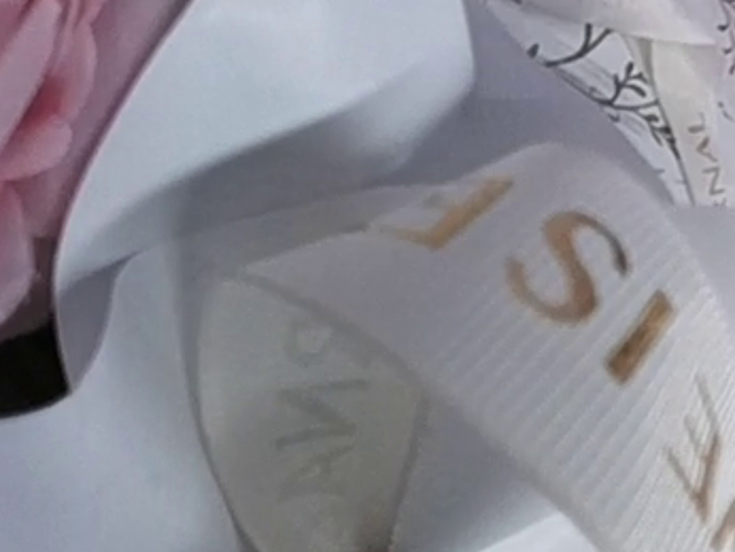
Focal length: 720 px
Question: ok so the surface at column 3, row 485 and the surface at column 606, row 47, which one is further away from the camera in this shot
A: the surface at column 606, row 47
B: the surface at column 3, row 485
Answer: A

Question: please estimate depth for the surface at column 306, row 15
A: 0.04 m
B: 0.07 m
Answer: B

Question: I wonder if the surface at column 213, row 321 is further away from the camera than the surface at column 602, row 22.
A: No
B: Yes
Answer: A

